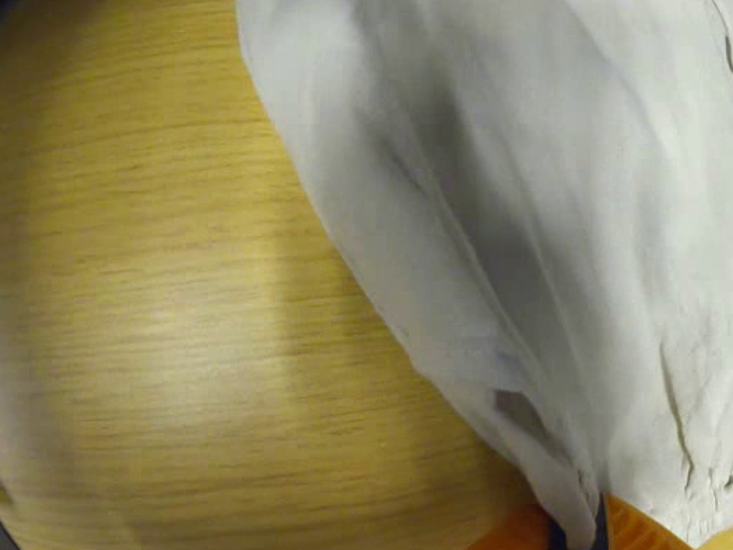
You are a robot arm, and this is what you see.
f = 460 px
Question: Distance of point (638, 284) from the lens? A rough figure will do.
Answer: 116 mm

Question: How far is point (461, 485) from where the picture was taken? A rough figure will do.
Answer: 114 mm

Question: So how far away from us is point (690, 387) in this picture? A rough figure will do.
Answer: 117 mm

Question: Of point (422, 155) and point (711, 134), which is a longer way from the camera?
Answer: point (711, 134)

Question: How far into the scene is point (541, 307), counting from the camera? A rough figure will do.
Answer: 114 mm

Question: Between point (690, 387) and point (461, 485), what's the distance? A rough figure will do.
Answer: 87 mm

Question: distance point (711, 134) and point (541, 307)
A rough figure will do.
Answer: 118 mm

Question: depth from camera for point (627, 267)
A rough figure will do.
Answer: 116 mm

